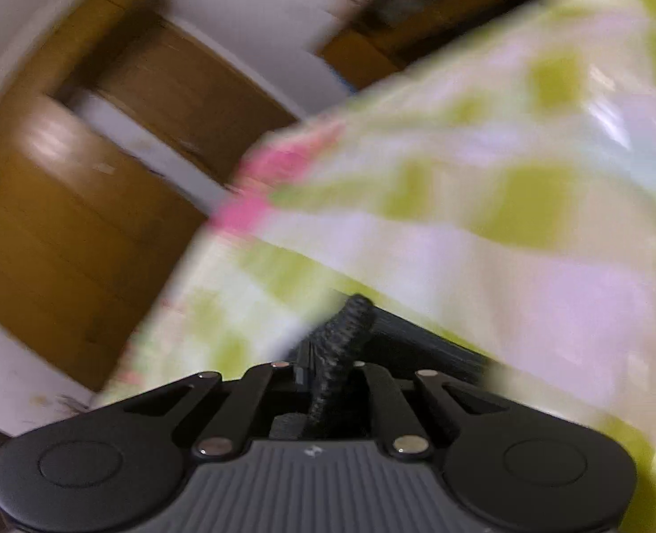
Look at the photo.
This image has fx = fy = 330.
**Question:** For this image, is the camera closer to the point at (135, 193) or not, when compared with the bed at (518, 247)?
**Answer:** no

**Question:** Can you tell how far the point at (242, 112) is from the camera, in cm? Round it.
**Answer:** 267

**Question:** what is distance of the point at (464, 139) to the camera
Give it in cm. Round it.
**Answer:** 24

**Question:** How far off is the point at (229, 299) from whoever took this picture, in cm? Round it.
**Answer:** 44

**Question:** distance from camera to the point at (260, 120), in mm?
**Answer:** 2751

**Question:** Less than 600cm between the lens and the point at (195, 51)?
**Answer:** yes

